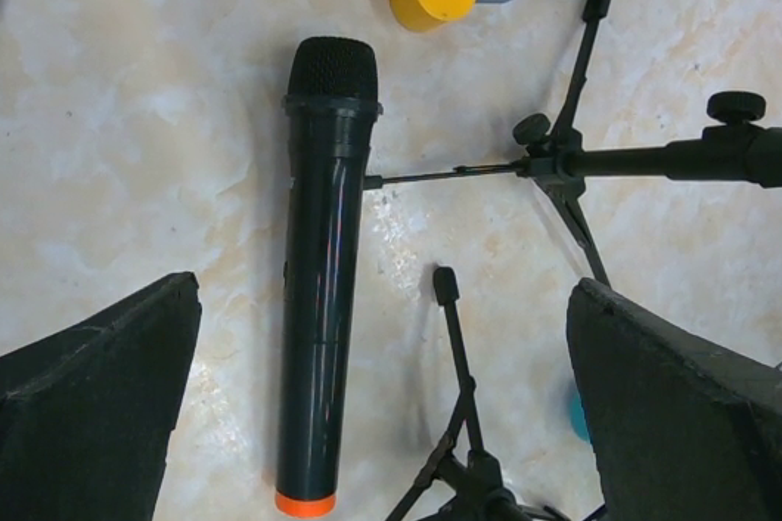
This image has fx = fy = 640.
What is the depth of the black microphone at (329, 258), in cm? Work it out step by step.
True size ≈ 23.9 cm
Endpoints: (324, 514), (334, 38)
Apparent size = √((334 - 324)² + (514 - 38)²) = 476 px
Depth = focal length · true size / apparent size = 640 · 23.9 / 476 = 32.1 cm
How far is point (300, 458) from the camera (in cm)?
32.0
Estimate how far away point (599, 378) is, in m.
0.126
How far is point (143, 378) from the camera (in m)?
0.118
